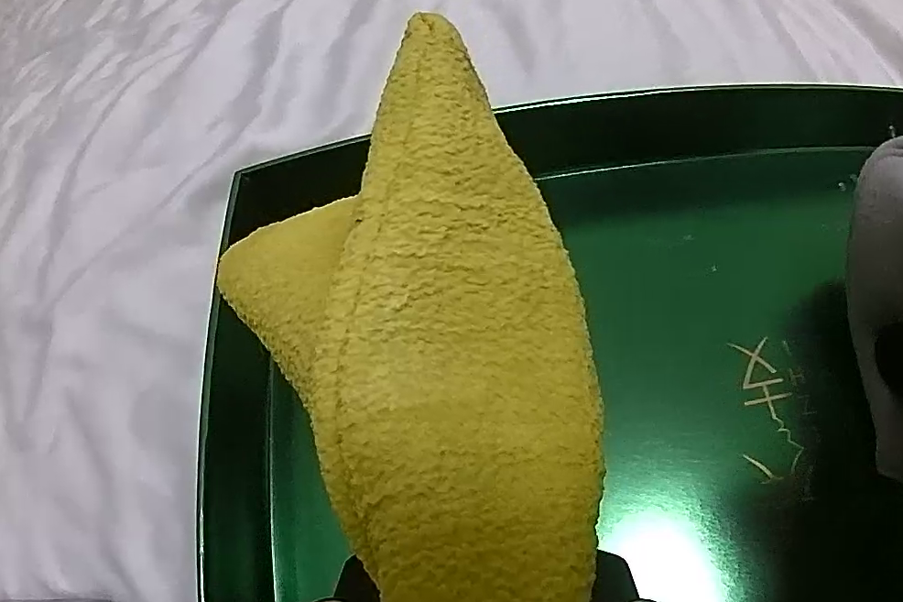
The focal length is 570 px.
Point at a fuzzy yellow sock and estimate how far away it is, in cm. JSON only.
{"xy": [418, 307], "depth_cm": 7.6}
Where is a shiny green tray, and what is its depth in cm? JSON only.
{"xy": [702, 212], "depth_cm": 16.9}
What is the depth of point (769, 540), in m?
0.12
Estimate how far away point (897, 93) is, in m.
0.15
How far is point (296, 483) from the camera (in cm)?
14.2
